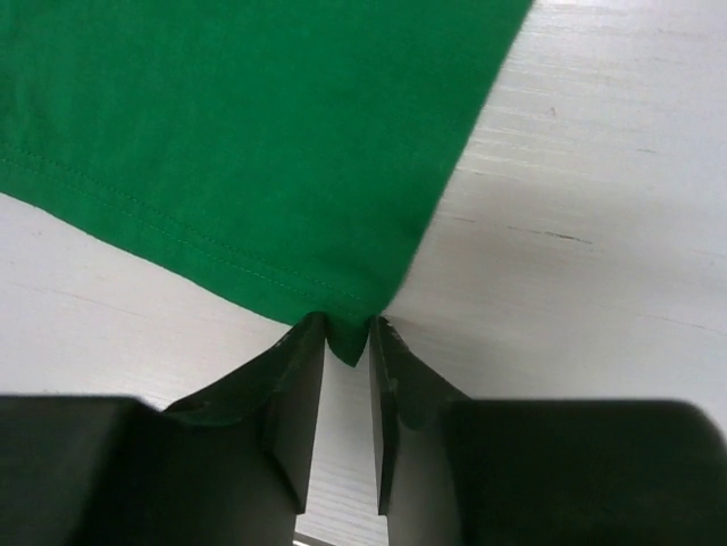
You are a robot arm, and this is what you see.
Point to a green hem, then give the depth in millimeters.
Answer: x=206, y=253, 157 millimeters
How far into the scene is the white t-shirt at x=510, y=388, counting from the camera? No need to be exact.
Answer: No white t-shirt in this image
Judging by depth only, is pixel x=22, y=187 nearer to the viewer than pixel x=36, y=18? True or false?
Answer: False
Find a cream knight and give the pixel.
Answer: No cream knight visible
